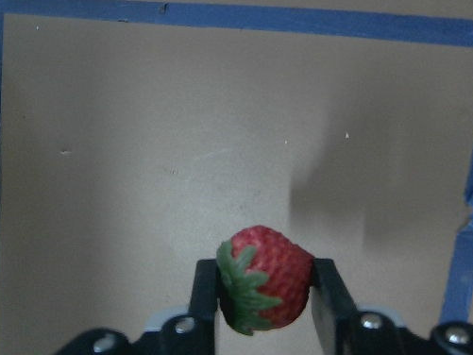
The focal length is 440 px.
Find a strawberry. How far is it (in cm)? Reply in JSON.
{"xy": [264, 269], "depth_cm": 14.0}
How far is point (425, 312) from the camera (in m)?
0.173
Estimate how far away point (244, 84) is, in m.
0.188
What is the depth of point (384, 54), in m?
0.168
